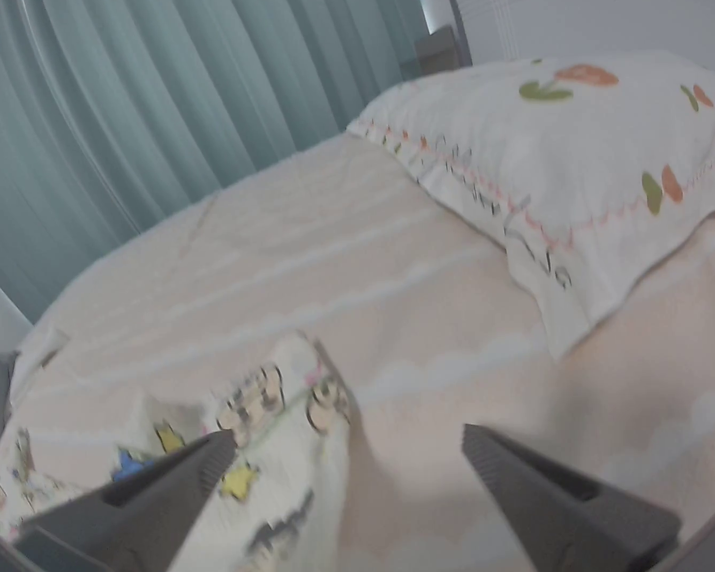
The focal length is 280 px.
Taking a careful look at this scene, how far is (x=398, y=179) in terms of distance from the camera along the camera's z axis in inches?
12.97

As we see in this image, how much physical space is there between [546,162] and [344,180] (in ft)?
1.054

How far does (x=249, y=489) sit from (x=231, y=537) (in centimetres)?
2.3

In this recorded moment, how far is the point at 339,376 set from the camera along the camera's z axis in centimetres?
14.6

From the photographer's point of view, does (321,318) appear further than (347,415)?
Yes

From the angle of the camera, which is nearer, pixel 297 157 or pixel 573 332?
pixel 573 332

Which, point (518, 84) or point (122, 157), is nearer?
point (518, 84)

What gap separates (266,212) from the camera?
1.422 ft

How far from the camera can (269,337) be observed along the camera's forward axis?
0.192 m

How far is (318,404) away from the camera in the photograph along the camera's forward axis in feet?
0.411

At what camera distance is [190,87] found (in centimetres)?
89.1

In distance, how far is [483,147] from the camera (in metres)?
0.171

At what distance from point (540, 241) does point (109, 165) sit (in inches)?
64.47

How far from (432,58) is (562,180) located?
1067mm

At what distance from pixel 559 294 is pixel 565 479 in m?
0.089

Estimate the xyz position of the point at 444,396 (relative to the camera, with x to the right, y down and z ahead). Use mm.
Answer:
(40, 50, 119)

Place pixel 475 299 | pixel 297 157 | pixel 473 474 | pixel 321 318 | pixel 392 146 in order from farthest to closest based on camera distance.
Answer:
1. pixel 297 157
2. pixel 392 146
3. pixel 321 318
4. pixel 475 299
5. pixel 473 474

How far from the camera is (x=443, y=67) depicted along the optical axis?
32.22 inches

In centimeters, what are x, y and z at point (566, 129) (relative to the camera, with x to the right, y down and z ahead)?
(11.8, -8.8, 12.2)

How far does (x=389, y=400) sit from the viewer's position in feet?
0.415

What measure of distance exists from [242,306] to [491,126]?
24.6cm

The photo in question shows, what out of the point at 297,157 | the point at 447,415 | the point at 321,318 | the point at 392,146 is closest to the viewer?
the point at 447,415

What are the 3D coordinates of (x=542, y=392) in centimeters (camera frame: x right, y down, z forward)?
(8.0, 4.5, 10.3)
